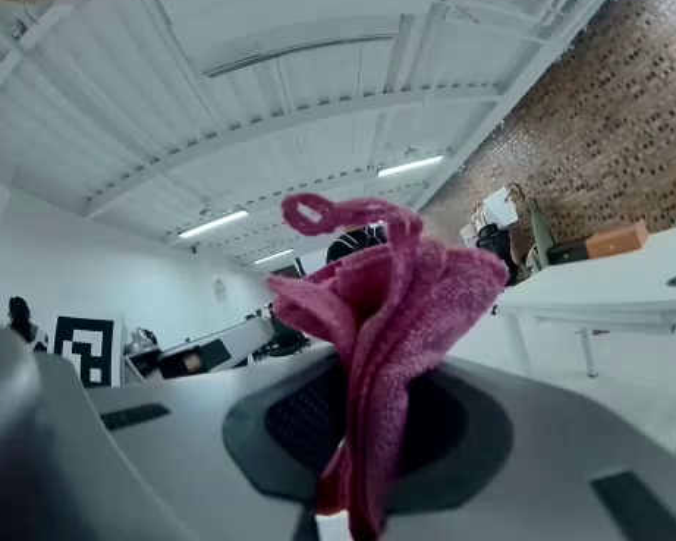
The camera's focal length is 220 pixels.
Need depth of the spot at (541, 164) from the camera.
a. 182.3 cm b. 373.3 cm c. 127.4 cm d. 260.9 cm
a
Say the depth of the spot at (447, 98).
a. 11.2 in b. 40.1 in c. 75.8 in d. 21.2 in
c
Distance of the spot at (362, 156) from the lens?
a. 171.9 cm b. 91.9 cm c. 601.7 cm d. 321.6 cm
d
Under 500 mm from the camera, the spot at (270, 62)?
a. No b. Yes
a
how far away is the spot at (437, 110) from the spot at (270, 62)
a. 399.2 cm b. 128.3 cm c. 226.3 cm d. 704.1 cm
c
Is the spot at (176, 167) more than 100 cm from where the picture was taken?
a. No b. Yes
b
